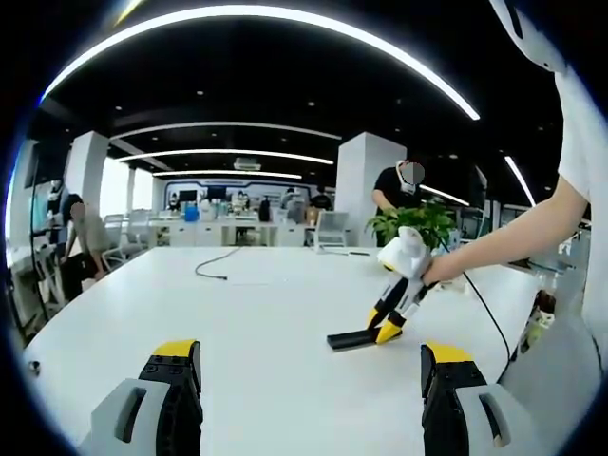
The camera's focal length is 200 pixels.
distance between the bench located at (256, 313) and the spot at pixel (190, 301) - 0.176 metres
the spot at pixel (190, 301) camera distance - 0.407 metres
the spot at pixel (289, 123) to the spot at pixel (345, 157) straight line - 1.274 metres
